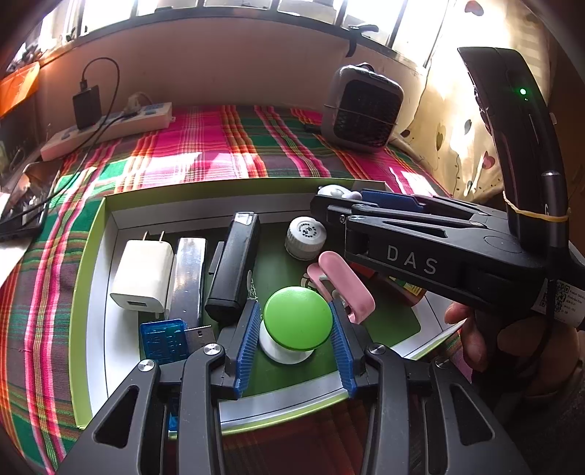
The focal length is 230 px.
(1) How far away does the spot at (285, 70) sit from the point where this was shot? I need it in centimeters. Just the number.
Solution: 35.1
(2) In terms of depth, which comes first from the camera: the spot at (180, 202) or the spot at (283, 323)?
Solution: spot at (283, 323)
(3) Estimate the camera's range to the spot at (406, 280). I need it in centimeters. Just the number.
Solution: 7.5
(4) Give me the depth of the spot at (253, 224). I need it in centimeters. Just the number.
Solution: 13.6
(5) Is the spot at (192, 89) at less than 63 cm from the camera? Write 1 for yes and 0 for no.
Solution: 1
